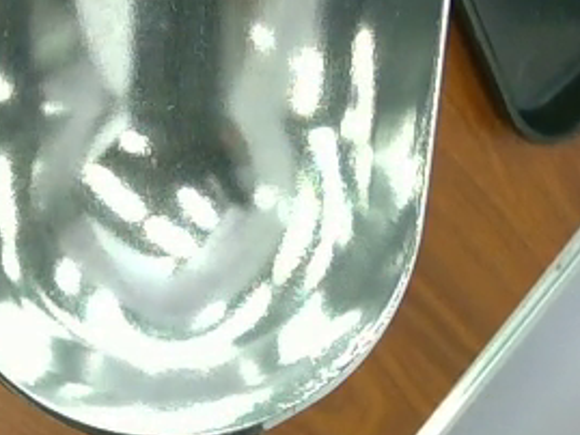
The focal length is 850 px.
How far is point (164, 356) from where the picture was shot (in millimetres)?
101

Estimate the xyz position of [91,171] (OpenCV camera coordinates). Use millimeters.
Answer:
(-23, -5, 98)

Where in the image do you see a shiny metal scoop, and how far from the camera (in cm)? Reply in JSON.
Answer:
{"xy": [175, 97], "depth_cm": 9.8}

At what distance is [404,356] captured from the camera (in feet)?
1.609

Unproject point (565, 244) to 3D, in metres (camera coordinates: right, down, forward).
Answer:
(0.166, 0.018, 0.537)

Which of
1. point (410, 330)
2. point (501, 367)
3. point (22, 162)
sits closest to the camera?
point (22, 162)

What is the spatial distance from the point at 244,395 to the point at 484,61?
14.79 inches

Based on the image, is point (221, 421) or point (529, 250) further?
point (529, 250)

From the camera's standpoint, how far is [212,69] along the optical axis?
97 mm

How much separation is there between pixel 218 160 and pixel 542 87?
0.427 metres

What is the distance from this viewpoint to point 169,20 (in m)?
0.095

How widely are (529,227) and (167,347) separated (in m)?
0.444

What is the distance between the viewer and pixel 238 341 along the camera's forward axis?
0.103 m

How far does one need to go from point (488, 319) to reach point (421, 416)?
0.230 feet

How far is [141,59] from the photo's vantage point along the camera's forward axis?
0.096m

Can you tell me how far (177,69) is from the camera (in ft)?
0.318

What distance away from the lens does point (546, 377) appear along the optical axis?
1.800ft

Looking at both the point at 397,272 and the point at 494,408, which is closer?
the point at 397,272
